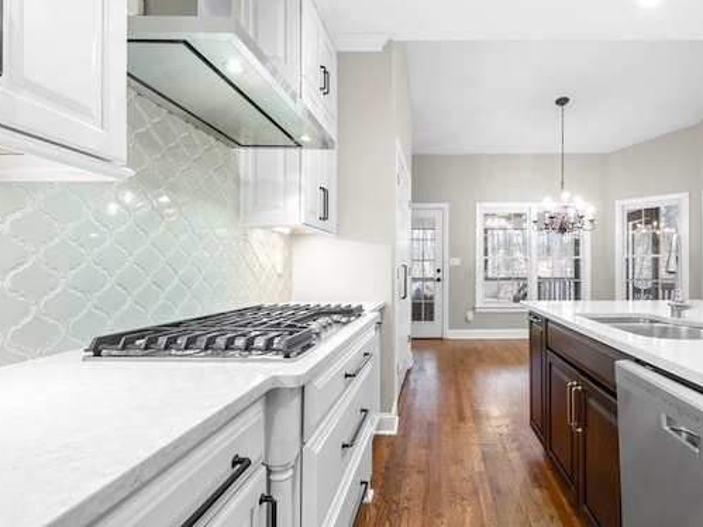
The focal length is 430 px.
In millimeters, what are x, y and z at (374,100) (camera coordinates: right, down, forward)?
(162, -1112, 2954)

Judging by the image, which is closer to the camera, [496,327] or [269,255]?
[269,255]

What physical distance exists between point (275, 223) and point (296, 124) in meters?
0.59

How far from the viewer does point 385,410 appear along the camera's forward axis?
2.94 meters

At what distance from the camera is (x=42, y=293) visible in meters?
1.16

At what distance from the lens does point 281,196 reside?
2.25 m

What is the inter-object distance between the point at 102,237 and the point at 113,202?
0.39 ft

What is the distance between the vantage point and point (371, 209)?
2.95 metres

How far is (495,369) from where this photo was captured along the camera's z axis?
459 cm

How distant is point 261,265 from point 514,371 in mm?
3249

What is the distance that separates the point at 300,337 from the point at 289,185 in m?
1.25

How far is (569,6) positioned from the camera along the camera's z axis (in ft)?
8.43

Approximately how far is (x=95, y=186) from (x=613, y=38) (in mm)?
3367

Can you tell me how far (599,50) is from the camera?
12.1ft

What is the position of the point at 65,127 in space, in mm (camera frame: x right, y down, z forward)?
(-514, -246, 827)

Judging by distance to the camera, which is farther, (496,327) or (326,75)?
(496,327)

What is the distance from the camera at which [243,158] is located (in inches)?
90.7

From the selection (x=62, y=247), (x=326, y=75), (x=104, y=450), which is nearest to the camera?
(x=104, y=450)

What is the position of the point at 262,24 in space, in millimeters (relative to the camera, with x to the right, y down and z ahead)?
(-440, -1204, 2224)

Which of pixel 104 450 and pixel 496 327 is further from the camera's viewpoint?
pixel 496 327

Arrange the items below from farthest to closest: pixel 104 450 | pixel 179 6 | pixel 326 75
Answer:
1. pixel 326 75
2. pixel 179 6
3. pixel 104 450

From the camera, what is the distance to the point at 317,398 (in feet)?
3.70

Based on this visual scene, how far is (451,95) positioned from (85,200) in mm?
4264
